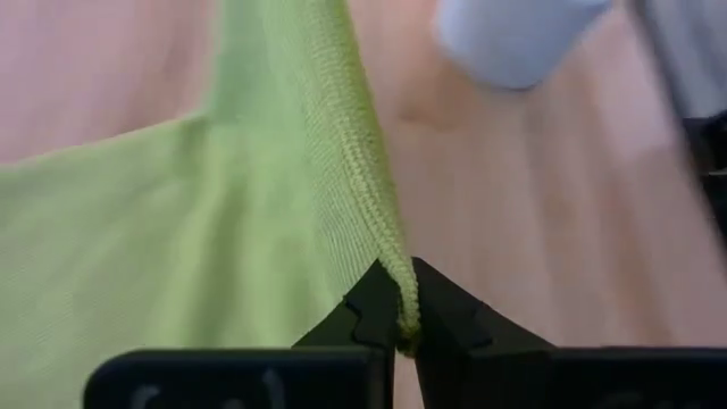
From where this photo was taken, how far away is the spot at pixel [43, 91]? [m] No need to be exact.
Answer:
Somewhere near 0.18m.
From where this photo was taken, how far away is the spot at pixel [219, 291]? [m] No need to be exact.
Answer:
Somewhere near 0.16m.
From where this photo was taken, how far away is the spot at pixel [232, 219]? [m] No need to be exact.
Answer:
Somewhere near 0.18m.
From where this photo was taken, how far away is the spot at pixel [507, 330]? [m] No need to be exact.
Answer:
Somewhere near 0.06m.
